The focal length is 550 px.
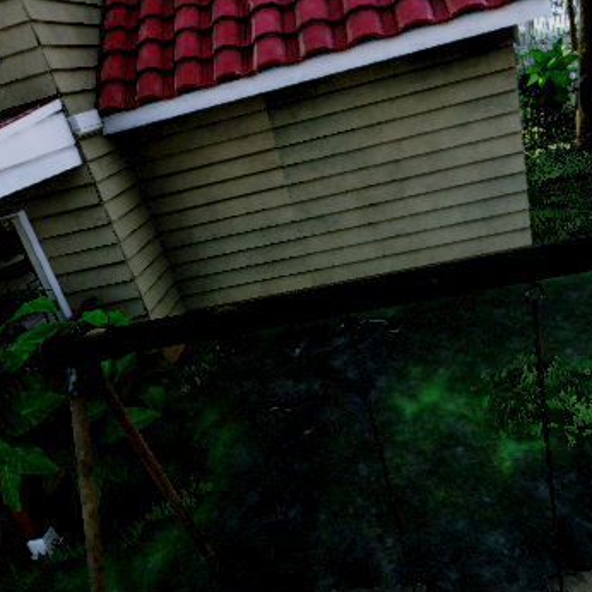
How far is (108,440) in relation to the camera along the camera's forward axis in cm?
427

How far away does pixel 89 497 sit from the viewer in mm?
2276

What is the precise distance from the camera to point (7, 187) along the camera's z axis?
199 inches

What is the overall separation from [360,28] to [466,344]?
368 centimetres

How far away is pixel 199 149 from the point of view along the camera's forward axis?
726 cm

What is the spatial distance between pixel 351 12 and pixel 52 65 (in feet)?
11.0

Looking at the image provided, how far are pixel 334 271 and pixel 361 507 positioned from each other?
3956mm

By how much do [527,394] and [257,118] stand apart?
4569mm

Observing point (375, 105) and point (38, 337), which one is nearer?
point (38, 337)

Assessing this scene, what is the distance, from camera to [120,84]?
22.1 feet

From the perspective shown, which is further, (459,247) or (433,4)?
(459,247)

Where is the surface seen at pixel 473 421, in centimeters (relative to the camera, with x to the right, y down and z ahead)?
(161, 114, 493)

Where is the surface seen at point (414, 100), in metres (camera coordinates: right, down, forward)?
(1.46, -2.39, 6.69)

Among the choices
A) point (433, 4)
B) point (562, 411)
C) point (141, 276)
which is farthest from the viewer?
point (141, 276)

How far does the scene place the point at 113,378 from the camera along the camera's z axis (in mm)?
4457

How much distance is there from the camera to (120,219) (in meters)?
6.88

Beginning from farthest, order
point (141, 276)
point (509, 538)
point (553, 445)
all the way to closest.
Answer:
1. point (141, 276)
2. point (553, 445)
3. point (509, 538)

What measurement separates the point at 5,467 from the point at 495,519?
3.39 m

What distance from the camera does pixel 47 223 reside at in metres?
6.74

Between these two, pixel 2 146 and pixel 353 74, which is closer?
pixel 2 146

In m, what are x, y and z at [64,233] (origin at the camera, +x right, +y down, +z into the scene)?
(-2.84, -0.76, 6.76)

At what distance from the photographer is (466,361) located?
582cm

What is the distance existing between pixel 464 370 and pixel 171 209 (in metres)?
4.45
